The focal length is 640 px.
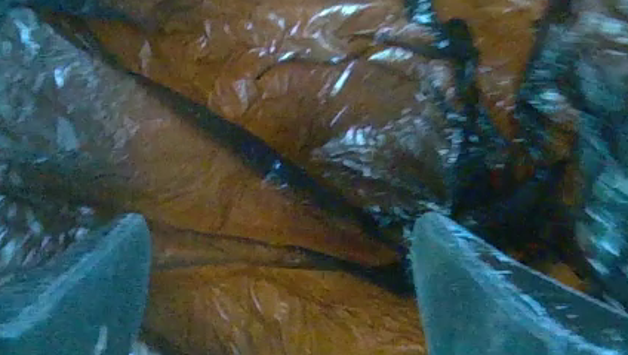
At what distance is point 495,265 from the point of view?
0.107 m

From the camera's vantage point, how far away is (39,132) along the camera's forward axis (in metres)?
0.198

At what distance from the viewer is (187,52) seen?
0.718ft

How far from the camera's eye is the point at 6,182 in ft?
0.640

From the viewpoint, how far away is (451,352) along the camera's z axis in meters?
0.109

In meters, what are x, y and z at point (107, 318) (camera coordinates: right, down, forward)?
(-0.034, 0.023, 0.106)

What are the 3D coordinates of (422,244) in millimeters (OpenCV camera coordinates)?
(22, 13, 131)

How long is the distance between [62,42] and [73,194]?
1.95 inches

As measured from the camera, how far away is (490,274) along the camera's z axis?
0.339 feet

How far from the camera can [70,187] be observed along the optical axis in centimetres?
20.4

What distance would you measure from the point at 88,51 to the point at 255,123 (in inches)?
2.46

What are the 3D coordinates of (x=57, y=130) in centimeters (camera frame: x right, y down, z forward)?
(-8.2, -1.5, 20.1)

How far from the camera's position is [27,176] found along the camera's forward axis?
19.8 centimetres

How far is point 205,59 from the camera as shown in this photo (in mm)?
221
